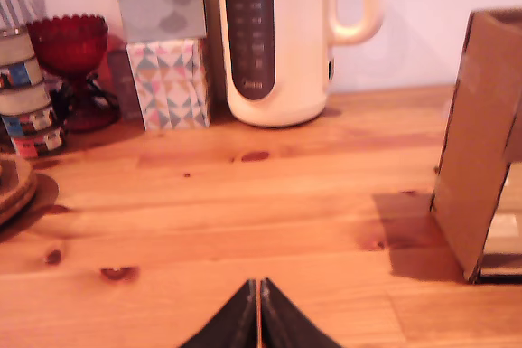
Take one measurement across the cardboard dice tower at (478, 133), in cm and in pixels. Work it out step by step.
Real size ≈ 18.7 cm
Endpoints: (478, 10), (478, 282)
Apparent size = 282 − 10 = 272 px
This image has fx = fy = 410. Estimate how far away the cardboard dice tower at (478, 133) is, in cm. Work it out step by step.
Distance = focal length × real size / apparent size = 410 × 18.7 / 272 = 28.2 cm
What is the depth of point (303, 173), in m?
0.459
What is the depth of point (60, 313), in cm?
31.0
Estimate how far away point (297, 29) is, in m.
0.492
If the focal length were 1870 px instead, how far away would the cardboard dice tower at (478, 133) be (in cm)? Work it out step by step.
Distance = focal length × real size / apparent size = 1870 × 18.7 / 272 = 128.6 cm
